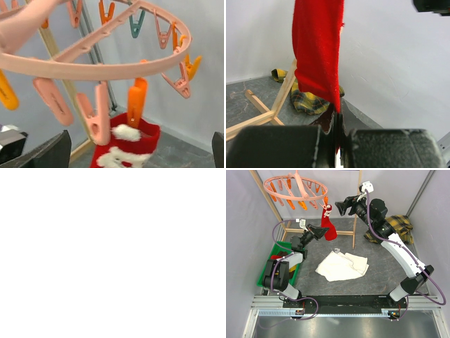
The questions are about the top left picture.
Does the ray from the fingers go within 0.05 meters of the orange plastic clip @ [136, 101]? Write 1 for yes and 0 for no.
0

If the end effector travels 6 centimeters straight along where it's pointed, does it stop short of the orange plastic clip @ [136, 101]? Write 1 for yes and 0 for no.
1

